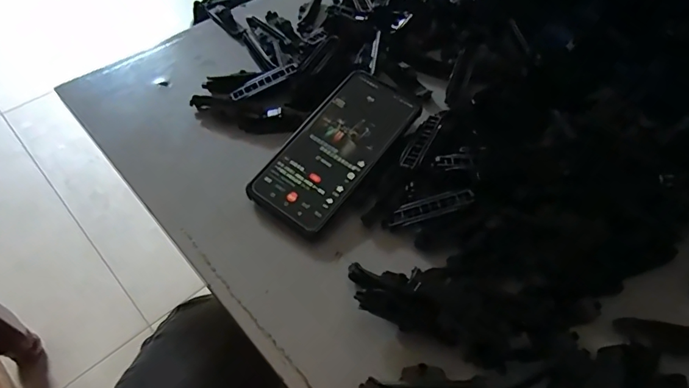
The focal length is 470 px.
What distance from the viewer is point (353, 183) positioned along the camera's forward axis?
1.339ft

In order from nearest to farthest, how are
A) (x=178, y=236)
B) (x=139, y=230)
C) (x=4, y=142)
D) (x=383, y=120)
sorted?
(x=178, y=236) < (x=383, y=120) < (x=139, y=230) < (x=4, y=142)

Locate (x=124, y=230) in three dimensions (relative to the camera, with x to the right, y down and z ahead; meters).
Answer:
(-0.494, 0.081, 1.051)

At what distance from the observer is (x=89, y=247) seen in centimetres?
106.3

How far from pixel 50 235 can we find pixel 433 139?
40.27 inches

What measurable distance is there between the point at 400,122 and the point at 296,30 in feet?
0.68

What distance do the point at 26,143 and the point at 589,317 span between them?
4.632 ft

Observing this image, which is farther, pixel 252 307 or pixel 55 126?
pixel 55 126

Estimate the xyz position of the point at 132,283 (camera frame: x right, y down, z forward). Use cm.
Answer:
(-46.9, 19.7, 103.3)

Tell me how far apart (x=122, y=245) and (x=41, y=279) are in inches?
7.14

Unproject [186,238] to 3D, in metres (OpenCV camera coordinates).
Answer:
(-0.132, 0.038, 0.392)

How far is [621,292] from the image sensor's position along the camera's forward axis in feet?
1.19

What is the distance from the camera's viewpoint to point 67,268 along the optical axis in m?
1.04

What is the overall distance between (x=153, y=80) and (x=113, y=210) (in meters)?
0.66

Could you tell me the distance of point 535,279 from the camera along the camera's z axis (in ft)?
1.18

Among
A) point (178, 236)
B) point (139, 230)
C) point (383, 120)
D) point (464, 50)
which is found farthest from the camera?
point (139, 230)

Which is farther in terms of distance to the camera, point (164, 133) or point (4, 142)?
point (4, 142)

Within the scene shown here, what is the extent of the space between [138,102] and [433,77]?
0.32 meters

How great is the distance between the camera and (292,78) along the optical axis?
1.606 ft

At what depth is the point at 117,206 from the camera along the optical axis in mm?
1070

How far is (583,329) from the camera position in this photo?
345 mm

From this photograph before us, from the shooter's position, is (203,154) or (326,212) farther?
(203,154)

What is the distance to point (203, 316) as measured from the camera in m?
0.48
